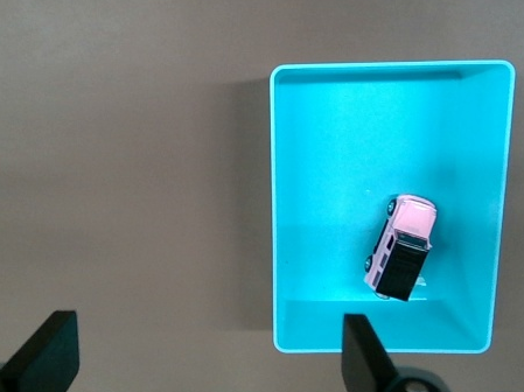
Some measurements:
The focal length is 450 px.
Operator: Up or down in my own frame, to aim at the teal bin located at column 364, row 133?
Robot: up
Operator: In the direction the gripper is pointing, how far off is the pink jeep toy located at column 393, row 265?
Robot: 36.7 cm
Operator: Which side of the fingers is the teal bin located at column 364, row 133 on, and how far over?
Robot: 16.4 cm right
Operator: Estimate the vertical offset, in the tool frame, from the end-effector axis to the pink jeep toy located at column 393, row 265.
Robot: 11.2 cm down
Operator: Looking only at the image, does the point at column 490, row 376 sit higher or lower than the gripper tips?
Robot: lower
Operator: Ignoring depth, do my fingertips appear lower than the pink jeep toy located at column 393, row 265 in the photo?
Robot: yes
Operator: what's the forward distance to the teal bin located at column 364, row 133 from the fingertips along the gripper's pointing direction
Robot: 40.5 cm
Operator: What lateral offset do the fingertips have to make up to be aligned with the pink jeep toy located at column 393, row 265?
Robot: 19.4 cm right
